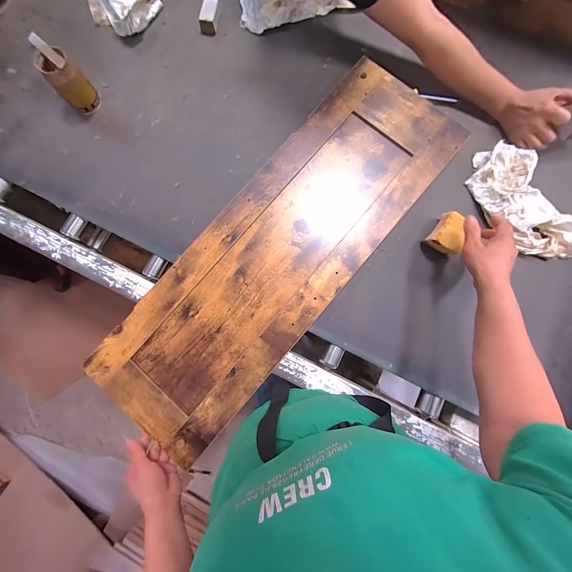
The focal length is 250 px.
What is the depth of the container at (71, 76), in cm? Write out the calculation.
Edge pixels: (36, 51), (92, 113)
Real size ~ 16.9 cm
Size in pixels = sqrt((92 - 36)**2 + (113 - 51)**2) = 84 px
Distance = focal length * real size / size in pixels = 250 * 16.9 / 84 = 50.3 cm
